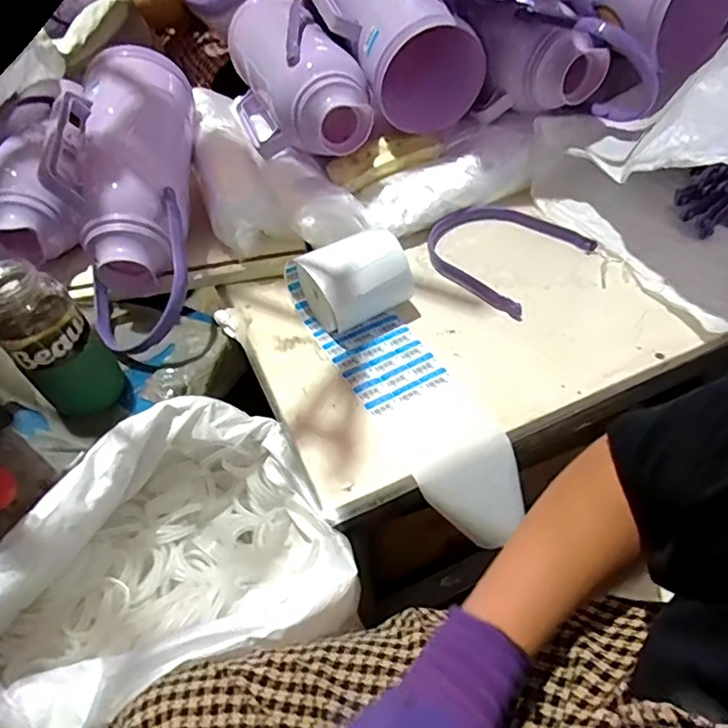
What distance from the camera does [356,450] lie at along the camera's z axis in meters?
0.559

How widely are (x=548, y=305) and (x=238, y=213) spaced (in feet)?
1.417

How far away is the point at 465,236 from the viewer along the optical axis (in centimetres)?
79.2

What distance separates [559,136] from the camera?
89.2cm

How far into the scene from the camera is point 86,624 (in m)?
0.577

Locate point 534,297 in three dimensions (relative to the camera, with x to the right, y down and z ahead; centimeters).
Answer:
(22.6, -8.8, 71.1)

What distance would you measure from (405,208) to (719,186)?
47.7 cm

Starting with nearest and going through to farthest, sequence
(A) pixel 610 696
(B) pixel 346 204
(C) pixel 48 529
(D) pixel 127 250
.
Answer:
(A) pixel 610 696 → (C) pixel 48 529 → (D) pixel 127 250 → (B) pixel 346 204

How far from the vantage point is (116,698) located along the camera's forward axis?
0.450 metres

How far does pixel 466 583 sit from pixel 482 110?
77.2 cm

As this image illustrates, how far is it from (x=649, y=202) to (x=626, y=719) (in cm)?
80.3

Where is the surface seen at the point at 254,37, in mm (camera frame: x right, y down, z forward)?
(-173, -519, 851)

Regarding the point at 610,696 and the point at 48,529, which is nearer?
the point at 610,696

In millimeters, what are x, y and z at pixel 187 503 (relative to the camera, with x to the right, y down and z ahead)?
(-221, 175, 672)

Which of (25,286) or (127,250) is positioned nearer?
(25,286)

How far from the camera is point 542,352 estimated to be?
64.6 centimetres

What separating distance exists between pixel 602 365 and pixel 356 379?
0.940 feet

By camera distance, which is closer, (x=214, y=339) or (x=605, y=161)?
(x=214, y=339)

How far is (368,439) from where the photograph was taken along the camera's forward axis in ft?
1.858

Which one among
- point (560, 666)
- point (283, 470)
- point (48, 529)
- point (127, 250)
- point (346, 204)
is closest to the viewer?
point (560, 666)

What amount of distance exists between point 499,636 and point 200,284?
585 millimetres

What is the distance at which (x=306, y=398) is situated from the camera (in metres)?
0.610

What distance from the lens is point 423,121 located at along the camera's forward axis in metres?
0.882
